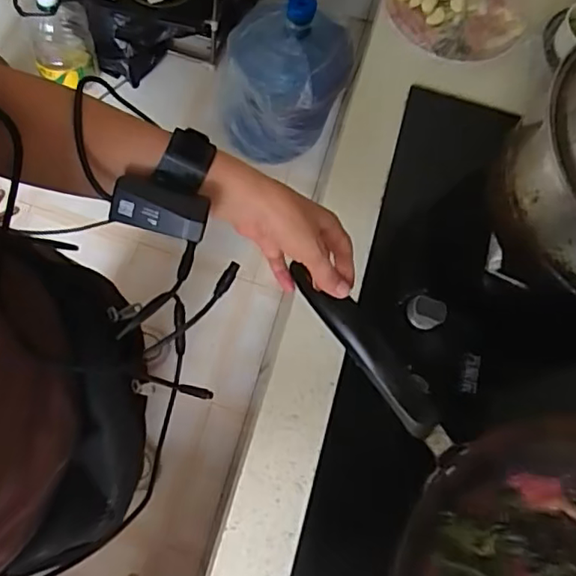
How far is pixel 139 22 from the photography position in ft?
4.718

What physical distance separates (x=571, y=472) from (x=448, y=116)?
1.546 ft

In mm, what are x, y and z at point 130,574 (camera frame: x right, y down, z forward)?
(-324, 567, 1242)

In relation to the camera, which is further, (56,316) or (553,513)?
(553,513)

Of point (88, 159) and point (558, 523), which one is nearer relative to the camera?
point (88, 159)

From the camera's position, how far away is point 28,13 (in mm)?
1262

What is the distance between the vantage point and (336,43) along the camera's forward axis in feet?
4.369

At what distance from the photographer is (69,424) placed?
1.508ft

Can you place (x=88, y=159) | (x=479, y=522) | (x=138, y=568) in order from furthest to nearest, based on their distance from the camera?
1. (x=138, y=568)
2. (x=479, y=522)
3. (x=88, y=159)

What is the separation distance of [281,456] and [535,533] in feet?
0.797

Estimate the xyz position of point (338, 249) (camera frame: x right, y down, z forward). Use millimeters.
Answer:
(42, -36, 526)

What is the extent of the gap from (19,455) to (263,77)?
103.4 cm

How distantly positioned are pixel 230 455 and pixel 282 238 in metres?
0.976

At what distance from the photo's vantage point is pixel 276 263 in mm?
543

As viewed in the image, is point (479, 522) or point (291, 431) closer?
point (479, 522)

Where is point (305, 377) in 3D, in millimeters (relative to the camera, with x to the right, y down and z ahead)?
(16, 98, 701)

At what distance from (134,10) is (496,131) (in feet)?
3.322

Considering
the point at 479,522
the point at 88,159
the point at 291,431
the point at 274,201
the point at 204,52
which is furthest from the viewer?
the point at 204,52

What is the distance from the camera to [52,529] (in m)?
0.497

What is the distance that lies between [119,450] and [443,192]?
600 millimetres

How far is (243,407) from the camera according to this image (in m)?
1.381

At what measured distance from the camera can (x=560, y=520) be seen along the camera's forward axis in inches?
24.04

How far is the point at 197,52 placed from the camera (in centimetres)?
163.4
